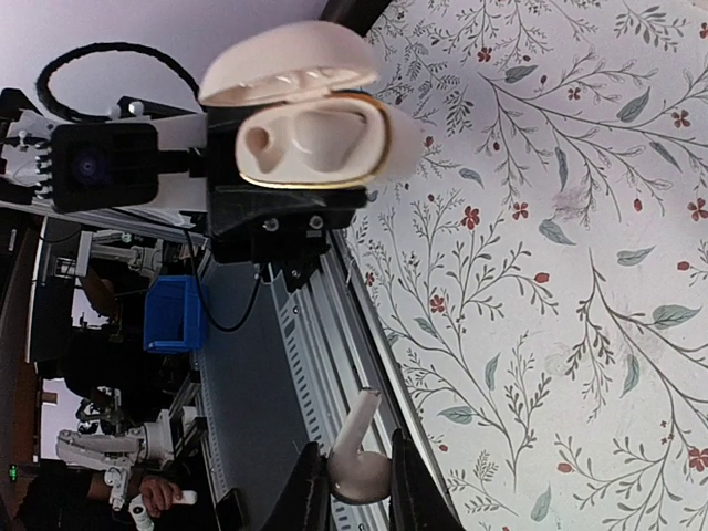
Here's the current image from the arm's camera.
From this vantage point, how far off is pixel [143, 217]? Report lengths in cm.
Pixel [143, 217] sits 66 centimeters from the camera.

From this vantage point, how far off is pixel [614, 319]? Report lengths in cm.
Pixel [614, 319] sits 20 centimeters from the camera.

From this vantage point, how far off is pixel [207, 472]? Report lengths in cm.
Pixel [207, 472] sits 69 centimeters from the camera.

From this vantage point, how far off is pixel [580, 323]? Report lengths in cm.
Pixel [580, 323] sits 21 centimeters from the camera.

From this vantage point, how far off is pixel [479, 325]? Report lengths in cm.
Pixel [479, 325] sits 28 centimeters from the camera.

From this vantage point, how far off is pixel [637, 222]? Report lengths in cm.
Pixel [637, 222] sits 19 centimeters from the camera.

